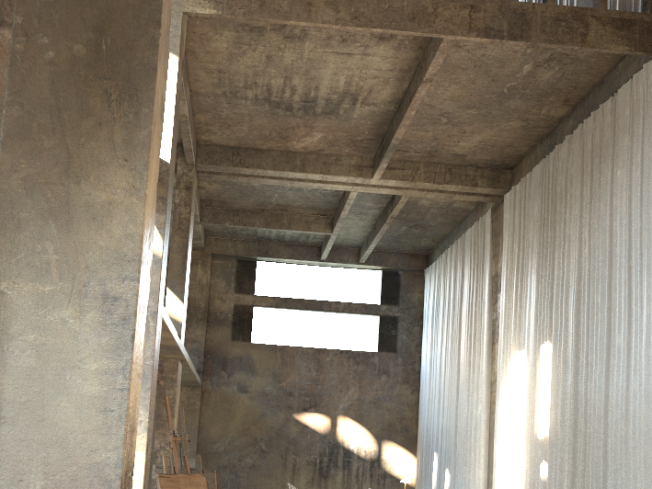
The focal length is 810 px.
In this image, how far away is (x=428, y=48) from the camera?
15580 millimetres

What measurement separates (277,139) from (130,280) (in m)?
14.9

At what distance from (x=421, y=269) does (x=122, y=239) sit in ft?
82.2

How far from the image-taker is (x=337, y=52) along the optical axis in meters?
16.2

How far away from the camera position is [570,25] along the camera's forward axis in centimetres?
1450

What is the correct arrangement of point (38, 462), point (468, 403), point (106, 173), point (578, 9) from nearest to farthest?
point (38, 462) < point (106, 173) < point (578, 9) < point (468, 403)

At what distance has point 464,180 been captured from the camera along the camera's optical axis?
2151 cm

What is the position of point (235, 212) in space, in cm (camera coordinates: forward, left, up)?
(2624, 290, 100)

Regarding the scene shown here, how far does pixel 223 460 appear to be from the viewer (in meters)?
28.1

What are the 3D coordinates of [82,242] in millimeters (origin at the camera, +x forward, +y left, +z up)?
(5801, 1759, 20)

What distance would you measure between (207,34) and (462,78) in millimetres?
5113

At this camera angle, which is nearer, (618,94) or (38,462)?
(38,462)

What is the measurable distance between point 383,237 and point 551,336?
11923mm

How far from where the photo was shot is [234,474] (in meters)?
28.1

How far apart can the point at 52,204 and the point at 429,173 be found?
1636cm

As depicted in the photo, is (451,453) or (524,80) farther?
(451,453)

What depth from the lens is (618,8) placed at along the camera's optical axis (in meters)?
15.1

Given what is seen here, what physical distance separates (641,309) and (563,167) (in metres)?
4.99

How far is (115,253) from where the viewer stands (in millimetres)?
5808

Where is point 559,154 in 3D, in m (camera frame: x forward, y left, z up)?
(18.09, -4.96, 1.85)

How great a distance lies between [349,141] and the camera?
20.4 m

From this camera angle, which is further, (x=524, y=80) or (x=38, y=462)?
(x=524, y=80)

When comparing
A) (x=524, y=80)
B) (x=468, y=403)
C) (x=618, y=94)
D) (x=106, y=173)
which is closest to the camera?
(x=106, y=173)
